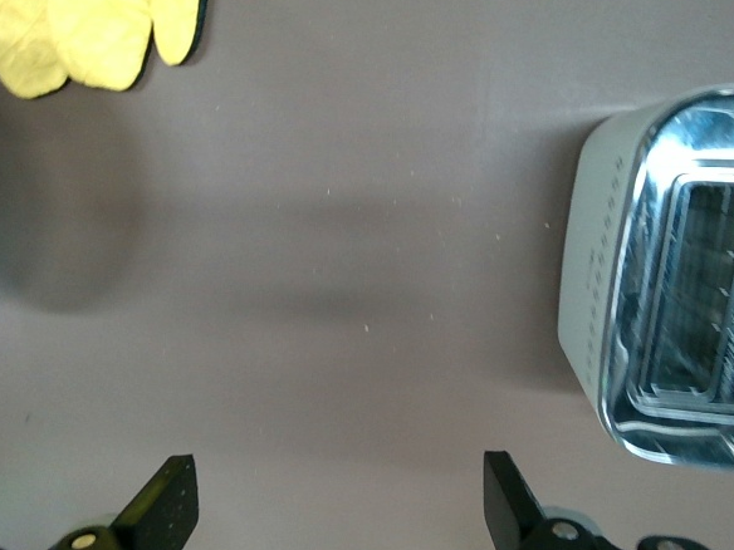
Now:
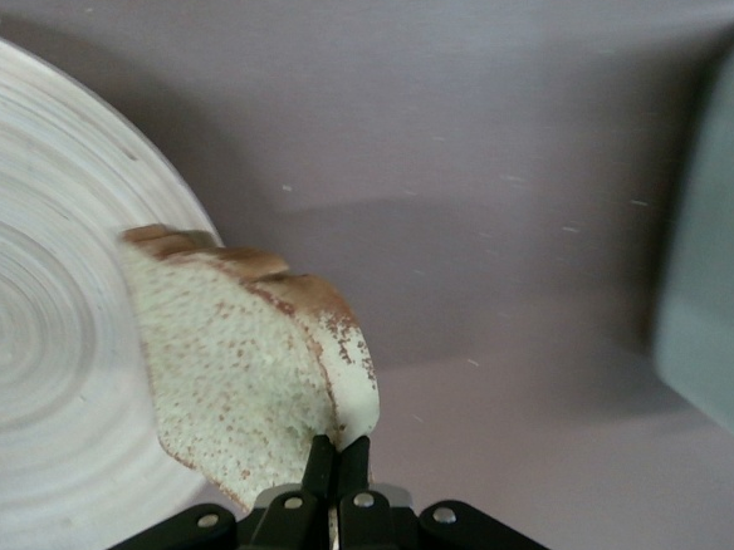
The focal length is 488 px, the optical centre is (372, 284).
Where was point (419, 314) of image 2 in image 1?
[397, 275]
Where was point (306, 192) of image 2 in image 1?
[338, 194]
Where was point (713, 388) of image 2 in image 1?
[567, 344]
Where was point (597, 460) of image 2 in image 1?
[528, 418]
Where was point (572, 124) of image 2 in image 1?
[494, 170]
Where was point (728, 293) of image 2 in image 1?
[572, 277]
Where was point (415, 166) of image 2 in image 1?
[398, 186]
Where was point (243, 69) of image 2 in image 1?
[314, 130]
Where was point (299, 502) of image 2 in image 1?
on the gripper
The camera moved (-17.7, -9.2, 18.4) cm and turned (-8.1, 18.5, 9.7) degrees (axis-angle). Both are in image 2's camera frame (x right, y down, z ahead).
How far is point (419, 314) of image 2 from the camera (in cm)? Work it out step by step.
Match in image 1: (397, 275)
Lens distortion: small
Without the rotation = (397, 275) rotated by (8.1, -18.5, -9.7) degrees = (228, 213)
Parallax in x = 228 - 419 = -191 px
Pixels from centre = 228 - 372 = -144 px
Depth = (focal length * move right - pixels from centre * move ahead) / parallax = (488 * (-17.7) - (-144) * 18.4) / (-191) = (-8637.6 - (-2649.6)) / (-191) = -5988 / (-191) = 31.4 cm
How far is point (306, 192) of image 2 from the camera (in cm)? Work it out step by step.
Match in image 1: (338, 194)
Lens distortion: small
Without the rotation = (338, 194) rotated by (8.1, -18.5, -9.7) degrees = (142, 131)
Parallax in x = 142 - 306 = -164 px
Pixels from centre = 142 - 372 = -230 px
Depth = (focal length * move right - pixels from centre * move ahead) / parallax = (488 * (-17.7) - (-230) * 18.4) / (-164) = (-8637.6 - (-4232)) / (-164) = -4405.6 / (-164) = 26.9 cm
